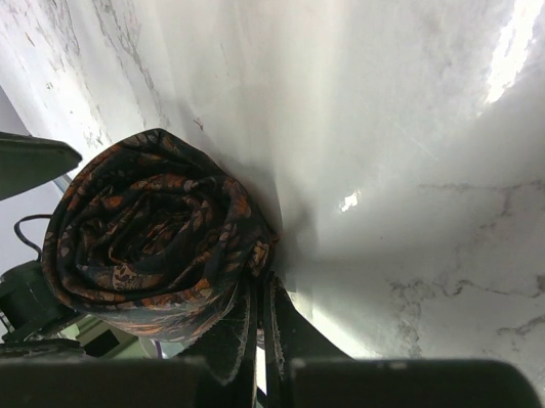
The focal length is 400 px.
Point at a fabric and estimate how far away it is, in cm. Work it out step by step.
Position in the image: (155, 233)
Edge pixels: (89, 313), (220, 169)
Size in the image = √((220 - 89)² + (313 - 169)²) = 195 px
Physical size ≈ 6.2 cm
Distance = focal length · physical size / size in the image = 400 · 6.2 / 195 = 12.7 cm
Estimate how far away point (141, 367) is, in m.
0.034
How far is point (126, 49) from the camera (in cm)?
15.2
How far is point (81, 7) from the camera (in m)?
0.164
